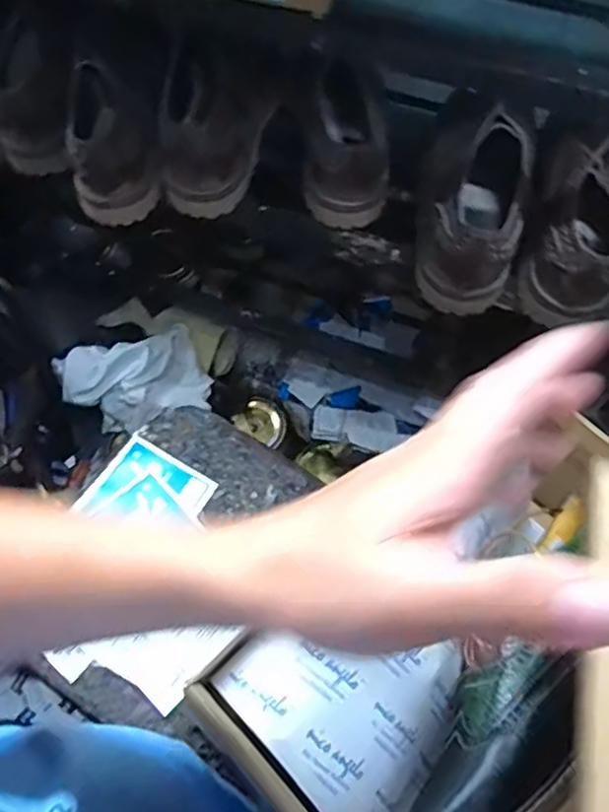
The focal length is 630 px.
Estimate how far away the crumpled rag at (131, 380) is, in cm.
93.1
